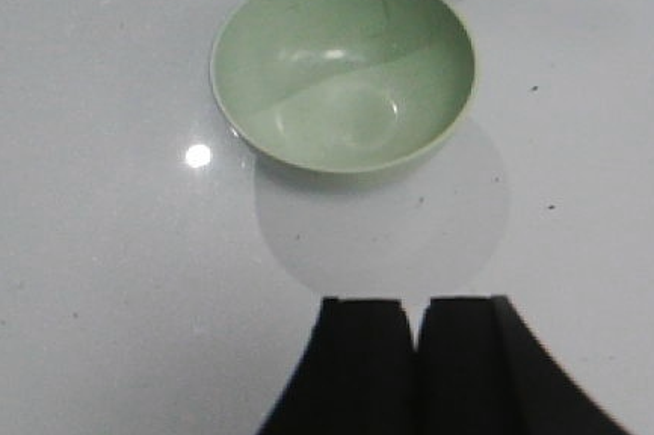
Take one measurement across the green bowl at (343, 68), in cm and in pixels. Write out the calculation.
True span: about 13.7 cm
Edges: (212, 69), (475, 69)
Span in the image = 475 - 212 = 263 px
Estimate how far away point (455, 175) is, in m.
0.42
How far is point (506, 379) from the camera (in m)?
0.09
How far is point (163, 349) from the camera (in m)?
0.36
